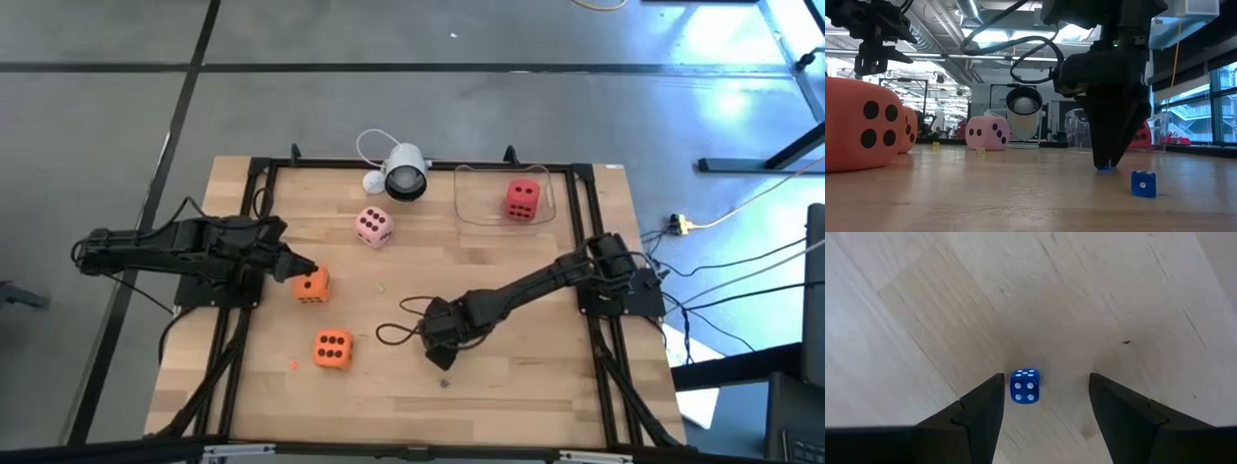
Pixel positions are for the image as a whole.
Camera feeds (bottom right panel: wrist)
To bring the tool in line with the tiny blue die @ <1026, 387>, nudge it left.
